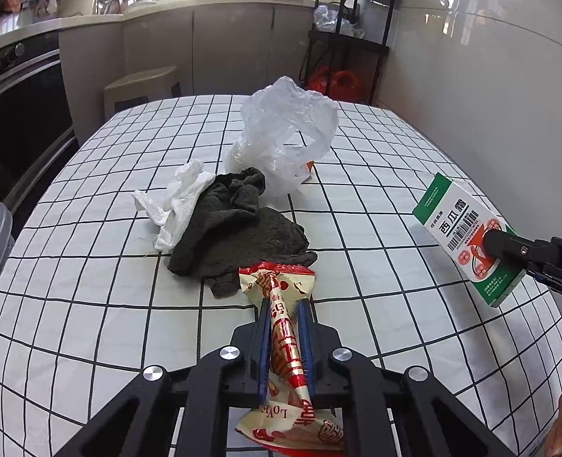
Between pixel (139, 136) and pixel (183, 53), the nearer to the camera turns out to be pixel (139, 136).
Comparing how far pixel (291, 90) and pixel (384, 78) are from the camera, the farther is pixel (384, 78).
Pixel (206, 165) is at a depth of twenty-eight centimetres.
Taking pixel (201, 238) as the reference, pixel (470, 172) is farther away by twenty-seven centimetres.
The distance of pixel (470, 172) from pixel (206, 165) is about fifty-five centimetres.
Pixel (384, 78) lies at a distance from pixel (183, 53) of about eighty-seven centimetres.
Straight-line distance, pixel (139, 136) to pixel (291, 90): thirty centimetres.
